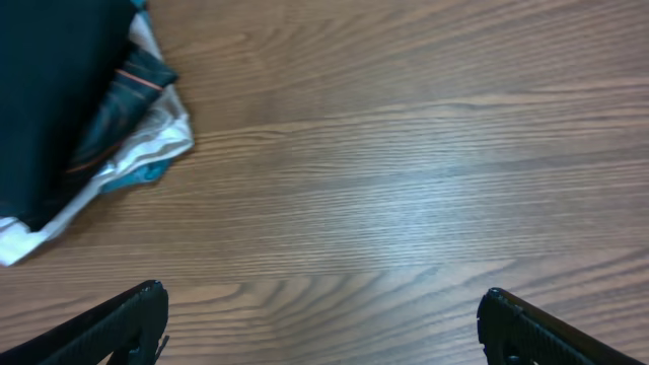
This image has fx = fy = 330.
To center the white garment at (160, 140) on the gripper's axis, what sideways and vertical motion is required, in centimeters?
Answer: 16.2 left / 3.2 down
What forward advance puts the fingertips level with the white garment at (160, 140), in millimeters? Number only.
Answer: 237
